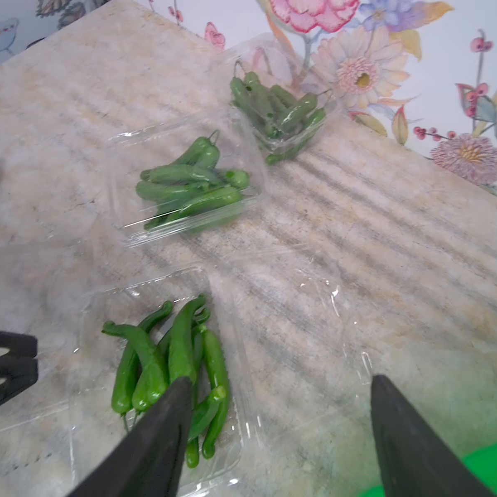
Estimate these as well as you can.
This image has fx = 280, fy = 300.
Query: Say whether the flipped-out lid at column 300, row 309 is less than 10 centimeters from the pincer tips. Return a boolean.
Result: False
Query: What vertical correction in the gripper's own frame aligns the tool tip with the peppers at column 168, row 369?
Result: Down: 11.5 centimeters
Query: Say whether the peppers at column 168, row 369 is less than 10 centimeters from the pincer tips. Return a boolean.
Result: False
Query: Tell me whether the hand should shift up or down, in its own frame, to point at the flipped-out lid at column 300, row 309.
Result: Down
